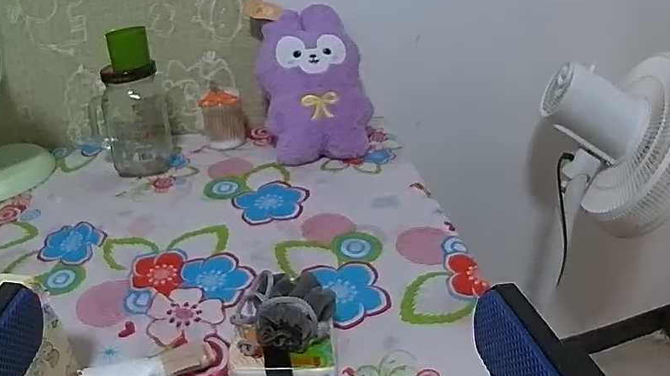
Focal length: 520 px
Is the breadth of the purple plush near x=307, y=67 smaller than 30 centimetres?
yes
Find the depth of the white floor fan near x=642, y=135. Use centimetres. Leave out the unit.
57.7
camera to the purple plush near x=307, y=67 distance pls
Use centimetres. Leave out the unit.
64.4
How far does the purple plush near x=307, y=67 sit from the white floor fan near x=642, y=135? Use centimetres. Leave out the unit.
48.8
